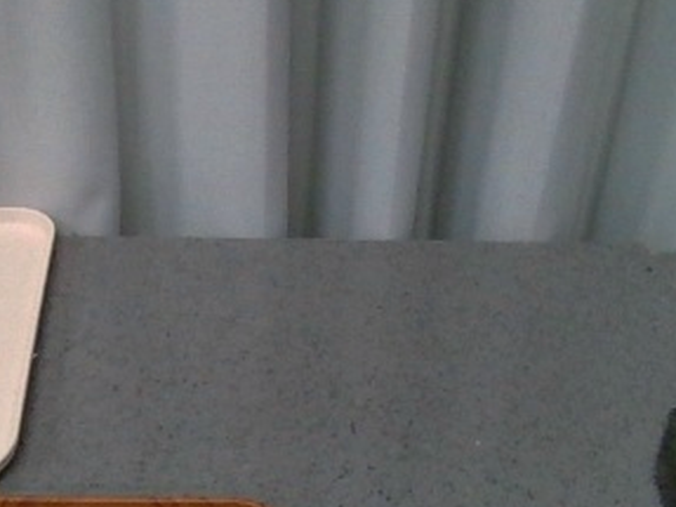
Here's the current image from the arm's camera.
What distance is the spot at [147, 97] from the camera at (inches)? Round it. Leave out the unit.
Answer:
25
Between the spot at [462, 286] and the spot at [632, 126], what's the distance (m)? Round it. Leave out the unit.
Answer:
0.18
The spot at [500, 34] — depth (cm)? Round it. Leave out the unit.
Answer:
65
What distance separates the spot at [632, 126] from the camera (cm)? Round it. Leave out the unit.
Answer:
70
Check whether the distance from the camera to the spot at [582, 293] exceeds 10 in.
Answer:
Yes
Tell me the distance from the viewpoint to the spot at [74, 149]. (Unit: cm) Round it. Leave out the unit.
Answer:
64
